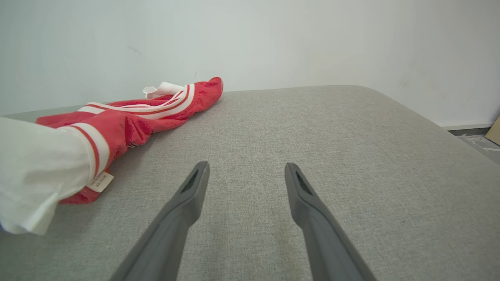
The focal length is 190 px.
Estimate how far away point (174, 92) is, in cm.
32.1
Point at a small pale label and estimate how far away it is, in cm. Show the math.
Position in the image: (100, 181)
Edge pixels: (93, 189), (110, 174)
Apparent size = sqrt((110 - 93)^2 + (189 - 174)^2) = 23 px
True size: about 2.1 cm
Depth = focal length * true size / apparent size = 190 * 2.1 / 23 = 17.3 cm
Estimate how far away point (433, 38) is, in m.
0.59
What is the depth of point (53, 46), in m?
0.52
